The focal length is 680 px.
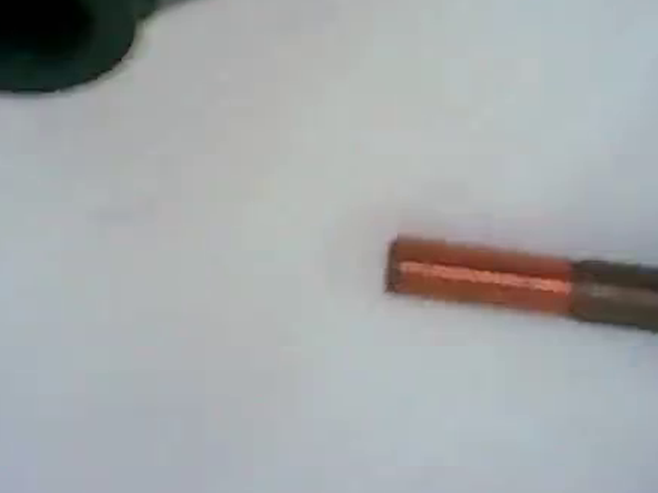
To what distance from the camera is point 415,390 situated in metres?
0.23

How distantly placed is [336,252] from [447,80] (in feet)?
0.24

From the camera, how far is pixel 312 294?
0.775ft

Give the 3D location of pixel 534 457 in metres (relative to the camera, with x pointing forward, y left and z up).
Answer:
(0.223, -0.063, -0.065)

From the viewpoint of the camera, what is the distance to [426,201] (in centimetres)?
24.5

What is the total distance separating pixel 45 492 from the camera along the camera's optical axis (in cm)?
20.3

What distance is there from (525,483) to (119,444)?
12.4 centimetres

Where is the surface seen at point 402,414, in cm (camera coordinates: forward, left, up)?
(22.4, -2.3, -5.3)

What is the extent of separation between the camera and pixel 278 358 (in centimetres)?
22.7

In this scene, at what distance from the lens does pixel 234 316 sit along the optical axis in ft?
0.76

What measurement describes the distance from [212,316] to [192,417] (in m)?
0.03

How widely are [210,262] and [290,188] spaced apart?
0.131 ft

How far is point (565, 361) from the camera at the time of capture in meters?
0.24

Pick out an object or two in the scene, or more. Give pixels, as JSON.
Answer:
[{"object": "sleeve", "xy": [8, 9]}]

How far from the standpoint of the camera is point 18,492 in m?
0.20
